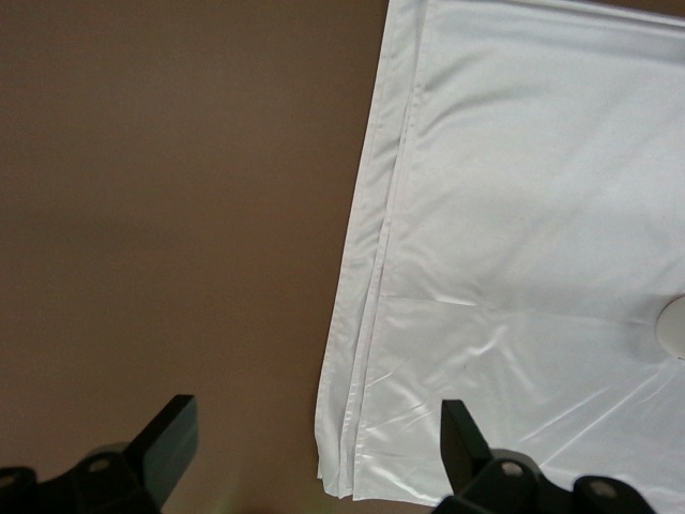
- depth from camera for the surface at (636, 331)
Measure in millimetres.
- 549 mm
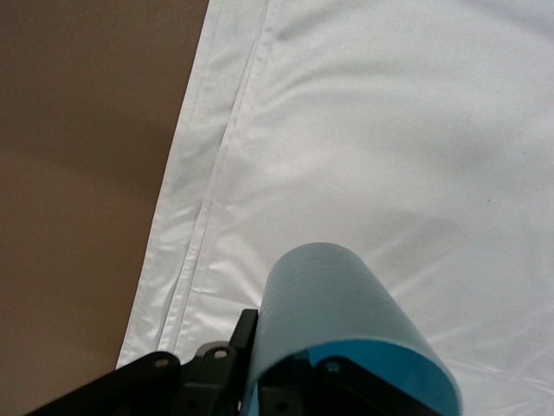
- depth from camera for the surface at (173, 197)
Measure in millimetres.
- 316 mm
